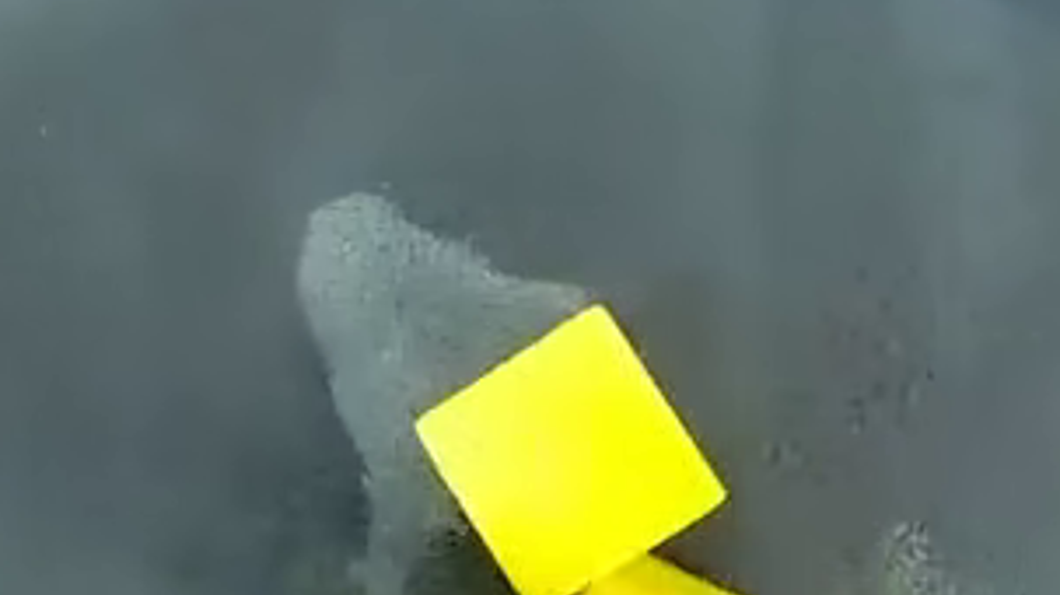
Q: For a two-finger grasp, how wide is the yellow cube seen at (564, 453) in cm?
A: 2.9
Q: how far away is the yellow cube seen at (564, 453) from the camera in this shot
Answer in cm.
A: 9.3
